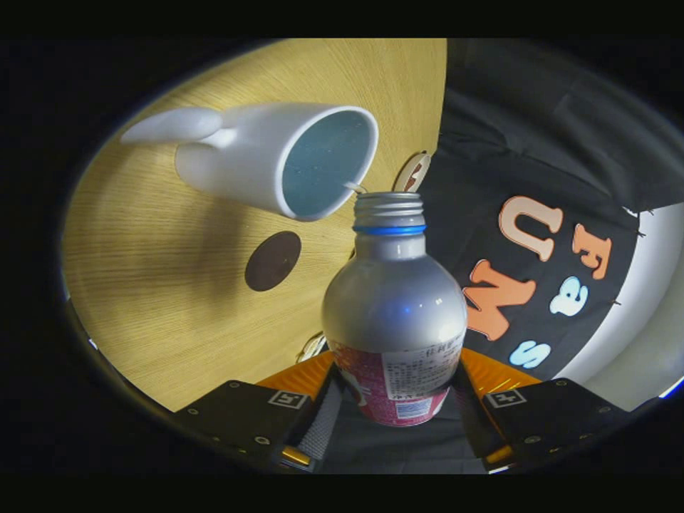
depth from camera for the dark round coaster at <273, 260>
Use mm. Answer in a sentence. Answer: It's roughly 318 mm from the lens.
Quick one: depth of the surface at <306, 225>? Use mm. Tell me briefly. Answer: Looks like 356 mm.
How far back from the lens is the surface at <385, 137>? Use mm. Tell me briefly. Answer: Estimated at 413 mm.
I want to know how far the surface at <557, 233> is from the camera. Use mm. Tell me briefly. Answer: Roughly 626 mm from the viewpoint.
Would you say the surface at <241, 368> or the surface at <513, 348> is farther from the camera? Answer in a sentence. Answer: The surface at <513, 348> is the more distant one.
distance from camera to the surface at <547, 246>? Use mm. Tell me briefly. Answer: 647 mm or so.
